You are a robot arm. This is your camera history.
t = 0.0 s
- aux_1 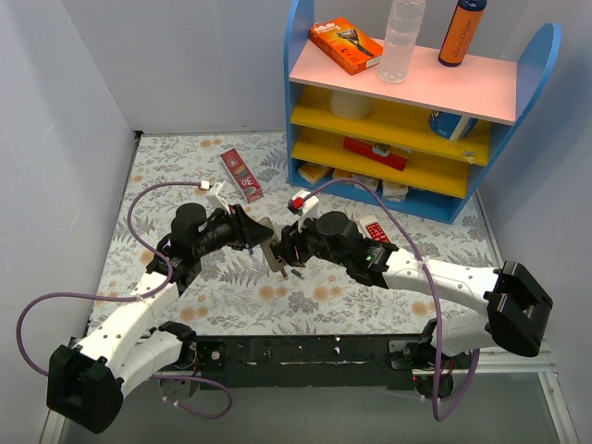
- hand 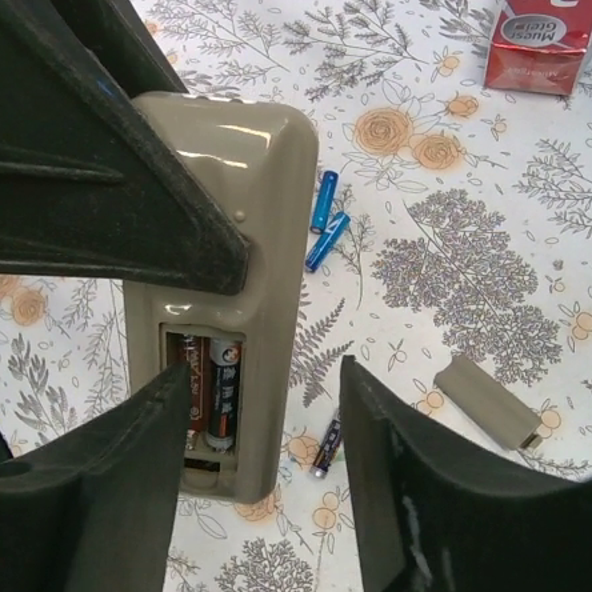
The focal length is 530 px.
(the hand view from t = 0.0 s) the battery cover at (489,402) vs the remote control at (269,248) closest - The remote control.
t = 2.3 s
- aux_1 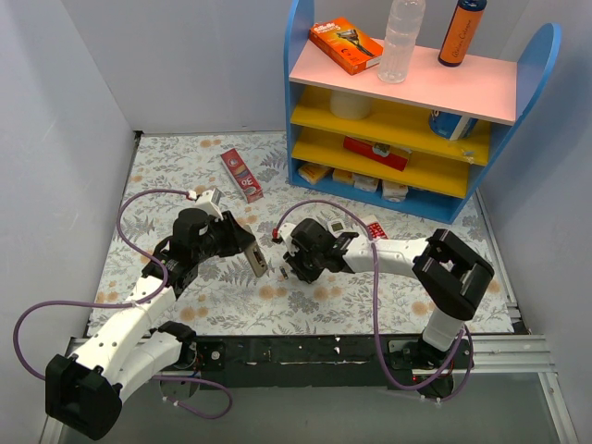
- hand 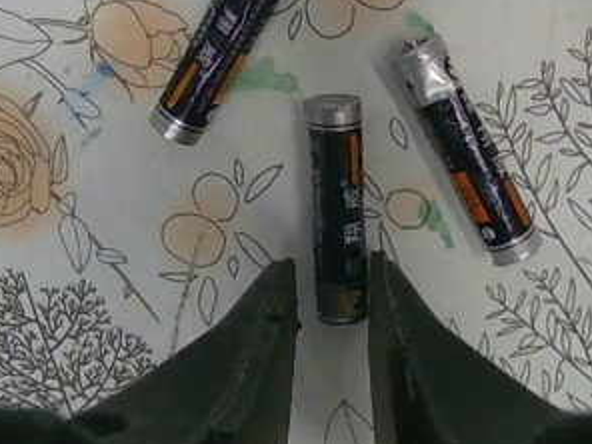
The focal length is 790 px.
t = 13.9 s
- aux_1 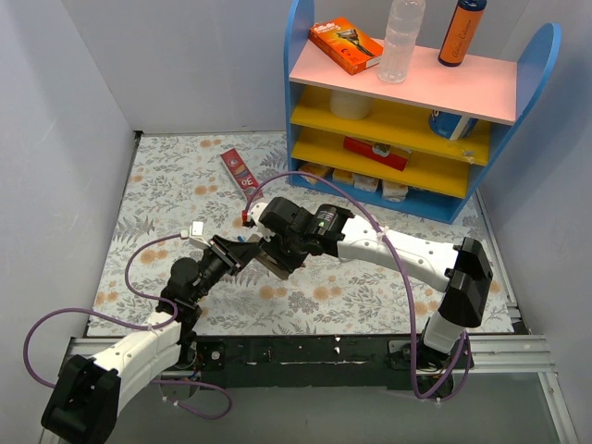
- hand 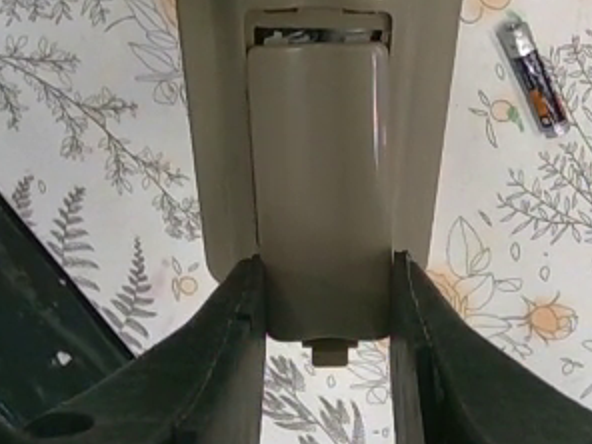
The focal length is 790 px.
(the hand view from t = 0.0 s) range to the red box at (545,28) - 31.8 cm.
